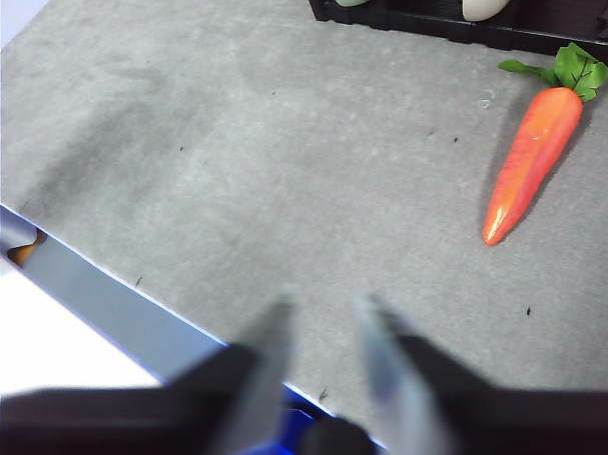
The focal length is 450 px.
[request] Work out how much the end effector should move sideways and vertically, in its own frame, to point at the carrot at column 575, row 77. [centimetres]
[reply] right: 20.4 cm, then up: 4.2 cm
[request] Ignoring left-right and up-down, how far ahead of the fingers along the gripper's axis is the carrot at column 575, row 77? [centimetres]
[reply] approx. 27.4 cm
